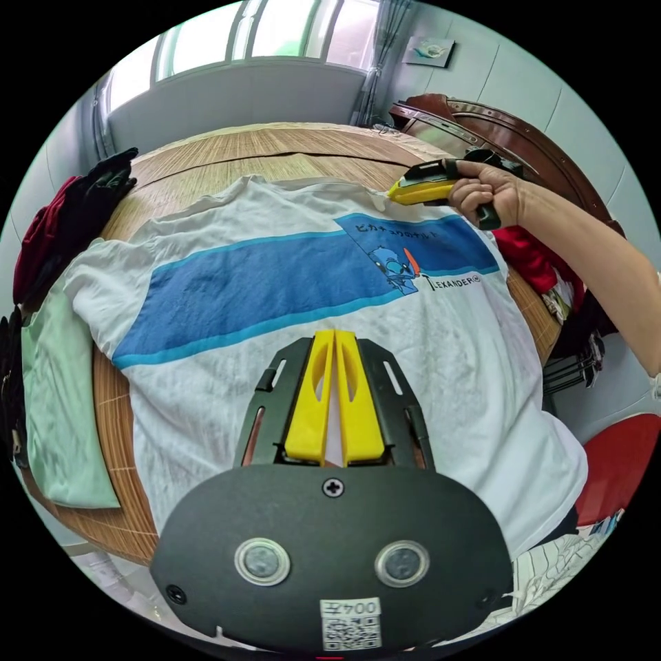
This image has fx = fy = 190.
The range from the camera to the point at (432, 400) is 187mm.
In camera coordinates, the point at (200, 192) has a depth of 314mm.
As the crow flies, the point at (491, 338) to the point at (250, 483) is 326mm.
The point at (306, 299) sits 229mm from the camera.
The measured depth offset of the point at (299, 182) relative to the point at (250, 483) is 327mm.
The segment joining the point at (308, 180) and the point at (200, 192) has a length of 265mm.
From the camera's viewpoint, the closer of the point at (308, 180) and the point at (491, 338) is the point at (491, 338).
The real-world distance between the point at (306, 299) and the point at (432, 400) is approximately 184mm.
